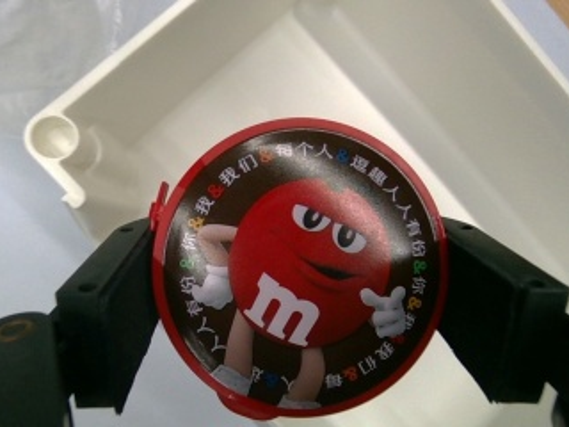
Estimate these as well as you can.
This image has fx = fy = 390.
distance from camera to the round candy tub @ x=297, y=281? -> I'd say 0.08 m.
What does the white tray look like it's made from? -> It seems to be made of smooth, rigid plastic.
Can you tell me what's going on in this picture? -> A black gripper is holding a round red container with a cartoon candy character on its lid above an empty white tray.
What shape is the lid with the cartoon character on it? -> Round, like a circle
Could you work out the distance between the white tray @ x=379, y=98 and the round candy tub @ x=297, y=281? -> The distance is about 0.20 m.
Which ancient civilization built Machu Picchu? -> Machu Picchu was built by the Inca.
